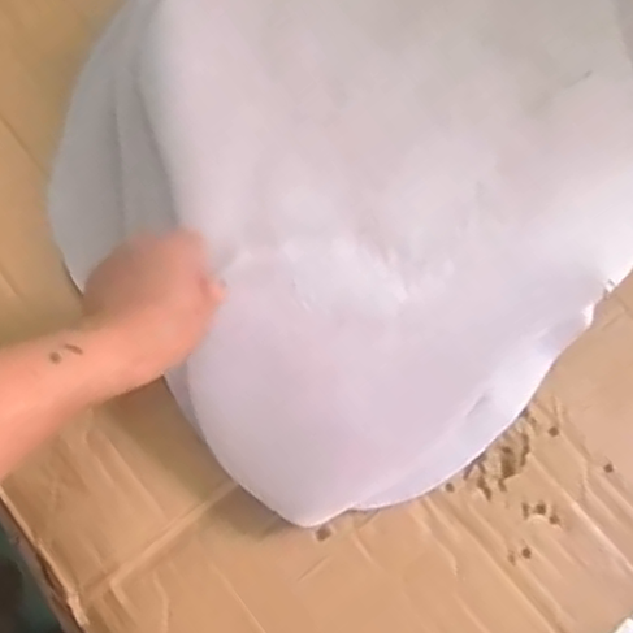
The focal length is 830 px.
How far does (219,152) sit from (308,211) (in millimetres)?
75

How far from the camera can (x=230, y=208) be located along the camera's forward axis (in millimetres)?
568

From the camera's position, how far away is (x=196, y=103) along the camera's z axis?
1.907 feet

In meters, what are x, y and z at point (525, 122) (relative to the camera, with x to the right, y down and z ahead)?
(0.146, -0.143, 0.639)

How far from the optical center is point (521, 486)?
644 millimetres

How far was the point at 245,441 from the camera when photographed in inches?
22.34

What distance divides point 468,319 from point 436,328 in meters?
0.03

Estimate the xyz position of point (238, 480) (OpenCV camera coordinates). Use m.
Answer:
(-0.058, 0.112, 0.573)

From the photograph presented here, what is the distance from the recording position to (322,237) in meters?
0.58

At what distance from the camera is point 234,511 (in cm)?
58.9

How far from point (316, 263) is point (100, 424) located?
18.9cm

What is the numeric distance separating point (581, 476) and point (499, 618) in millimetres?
122

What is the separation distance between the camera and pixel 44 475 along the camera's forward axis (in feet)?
1.81

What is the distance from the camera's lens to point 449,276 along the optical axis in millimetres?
596

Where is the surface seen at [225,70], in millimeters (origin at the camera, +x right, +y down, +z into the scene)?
(-69, -178, 589)

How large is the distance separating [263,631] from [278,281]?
23.6 cm

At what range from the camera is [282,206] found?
0.58 metres

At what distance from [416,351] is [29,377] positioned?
0.914 ft
